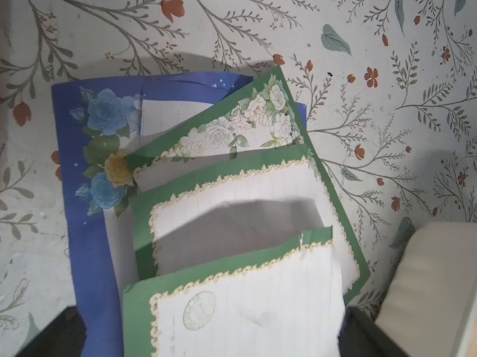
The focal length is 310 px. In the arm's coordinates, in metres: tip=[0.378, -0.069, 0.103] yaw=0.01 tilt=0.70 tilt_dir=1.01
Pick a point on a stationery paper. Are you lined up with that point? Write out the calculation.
Stationery paper: at (233, 352)
Where the gripper would land if lowered vertically: (158, 270)
Offset right in the picture ≈ 0.044 m
Offset up in the picture ≈ -0.046 m
Picture right, in the arm's axes = (cos(yaw), sin(yaw)) = (cos(0.01), sin(0.01)) = (1.000, 0.010)
Picture up, in the arm's axes = (-sin(yaw), cos(yaw)) = (-0.010, 1.000)
Move = offset right × picture right + offset up × picture up = 0.044 × (1.000, 0.010) + (-0.046) × (-0.010, 1.000) = (0.044, -0.046) m
Goal = tip + move = (0.378, -0.069) + (0.044, -0.046) = (0.422, -0.115) m
Distance to move = √(0.044² + (-0.046)²) = 0.064 m
Lined up (within 0.02 m)? 0.064 ≥ 0.02, so no
